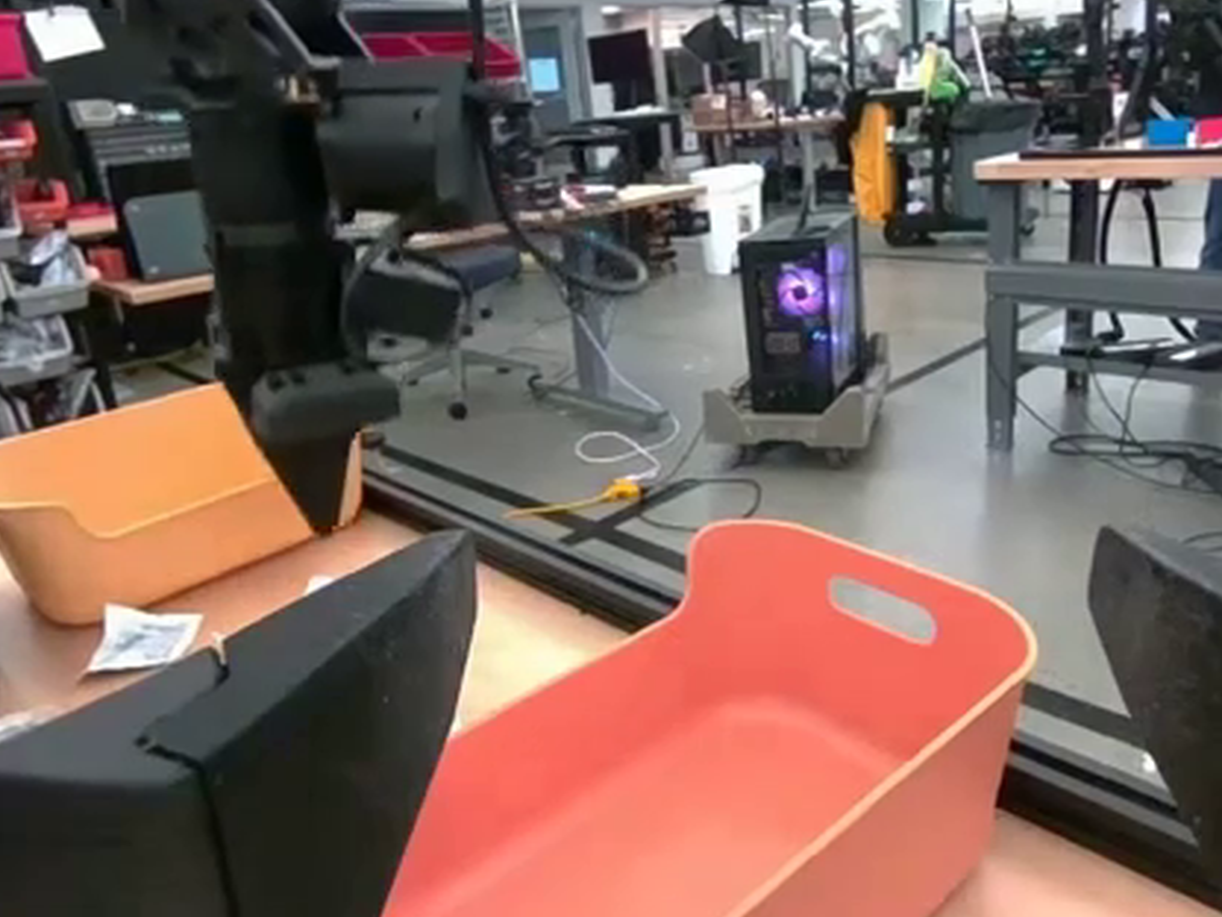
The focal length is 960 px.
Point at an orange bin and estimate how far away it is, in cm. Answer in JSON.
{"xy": [747, 777], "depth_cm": 34.8}
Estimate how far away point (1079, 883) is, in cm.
29.7
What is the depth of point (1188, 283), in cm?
220.6
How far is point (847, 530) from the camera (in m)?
2.222
